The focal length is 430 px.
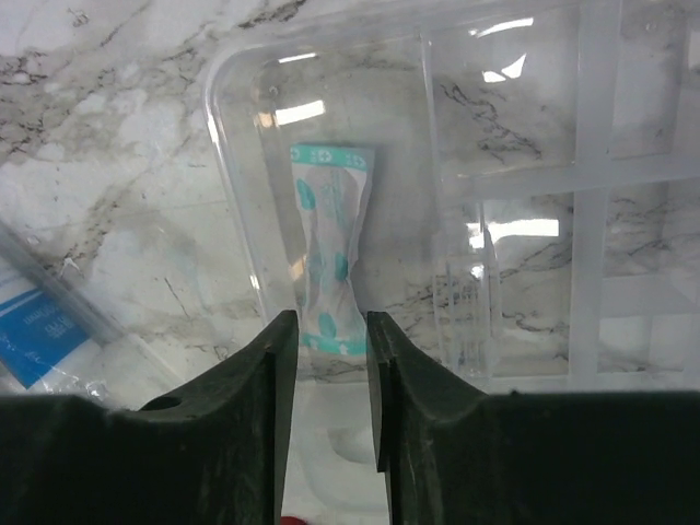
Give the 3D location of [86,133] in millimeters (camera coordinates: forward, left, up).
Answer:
(173, 108, 53)

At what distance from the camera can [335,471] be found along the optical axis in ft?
0.748

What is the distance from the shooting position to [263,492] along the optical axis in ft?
0.290

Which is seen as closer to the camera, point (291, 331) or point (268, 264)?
point (291, 331)

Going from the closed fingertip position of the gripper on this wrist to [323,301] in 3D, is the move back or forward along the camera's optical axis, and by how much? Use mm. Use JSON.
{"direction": "forward", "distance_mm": 27}

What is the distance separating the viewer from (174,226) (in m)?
0.184

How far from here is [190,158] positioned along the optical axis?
0.171 metres

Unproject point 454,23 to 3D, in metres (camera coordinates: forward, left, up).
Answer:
(0.138, -0.033, 0.078)

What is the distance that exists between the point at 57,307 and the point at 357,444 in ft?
0.517

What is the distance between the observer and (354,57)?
5.78 inches

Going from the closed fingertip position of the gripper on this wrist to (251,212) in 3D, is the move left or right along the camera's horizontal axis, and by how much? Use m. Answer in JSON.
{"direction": "left", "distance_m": 0.034}

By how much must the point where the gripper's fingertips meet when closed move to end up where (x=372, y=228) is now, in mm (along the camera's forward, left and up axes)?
(21, -15, 33)

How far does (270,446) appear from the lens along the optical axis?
0.317ft

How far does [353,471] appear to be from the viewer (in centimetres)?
22.6

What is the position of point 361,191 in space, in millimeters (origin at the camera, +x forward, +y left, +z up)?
(154, -3, 26)

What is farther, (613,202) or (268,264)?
(268,264)

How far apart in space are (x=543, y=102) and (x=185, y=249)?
152mm

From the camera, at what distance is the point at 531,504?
31 mm

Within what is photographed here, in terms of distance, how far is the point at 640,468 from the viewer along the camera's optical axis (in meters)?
0.031

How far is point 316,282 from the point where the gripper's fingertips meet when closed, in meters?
0.028

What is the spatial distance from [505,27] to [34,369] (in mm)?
227

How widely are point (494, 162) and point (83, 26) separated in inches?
6.24

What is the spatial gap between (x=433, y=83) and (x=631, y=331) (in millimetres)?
125

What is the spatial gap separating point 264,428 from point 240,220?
0.107 metres

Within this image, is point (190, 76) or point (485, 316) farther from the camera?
point (485, 316)
